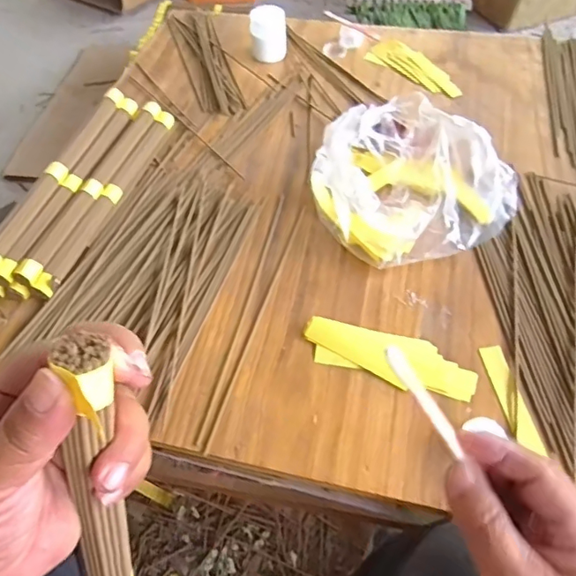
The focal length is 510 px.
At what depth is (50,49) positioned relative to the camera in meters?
1.663

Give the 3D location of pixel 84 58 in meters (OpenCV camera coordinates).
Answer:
(-0.639, -0.719, 1.573)

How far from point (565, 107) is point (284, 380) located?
57.4 centimetres

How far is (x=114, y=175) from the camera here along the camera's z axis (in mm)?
629

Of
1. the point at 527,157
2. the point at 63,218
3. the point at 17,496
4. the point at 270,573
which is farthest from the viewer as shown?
the point at 270,573

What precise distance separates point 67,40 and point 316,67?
1.298 m

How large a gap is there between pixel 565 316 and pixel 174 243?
1.369 ft

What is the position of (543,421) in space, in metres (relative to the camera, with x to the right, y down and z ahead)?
(0.227, 0.118, 0.467)

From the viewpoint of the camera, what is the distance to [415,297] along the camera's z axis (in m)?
0.548

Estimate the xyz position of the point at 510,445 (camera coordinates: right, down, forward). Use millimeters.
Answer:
(105, 74, 247)

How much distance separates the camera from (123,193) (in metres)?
0.629

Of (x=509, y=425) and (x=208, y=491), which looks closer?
(x=509, y=425)

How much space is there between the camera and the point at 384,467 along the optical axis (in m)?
0.444

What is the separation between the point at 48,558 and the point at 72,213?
0.445m

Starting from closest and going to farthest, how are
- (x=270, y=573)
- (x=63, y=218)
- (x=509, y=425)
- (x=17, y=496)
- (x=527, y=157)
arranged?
(x=17, y=496), (x=509, y=425), (x=63, y=218), (x=527, y=157), (x=270, y=573)

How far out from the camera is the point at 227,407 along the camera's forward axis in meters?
0.477

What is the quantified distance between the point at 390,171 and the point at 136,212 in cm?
31.3

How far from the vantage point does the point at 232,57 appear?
81.8cm

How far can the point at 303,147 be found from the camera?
0.696 metres

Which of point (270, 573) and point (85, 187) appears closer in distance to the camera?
point (85, 187)

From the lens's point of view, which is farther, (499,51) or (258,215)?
(499,51)

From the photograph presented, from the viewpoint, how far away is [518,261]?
22.30 inches

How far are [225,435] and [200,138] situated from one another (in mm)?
420
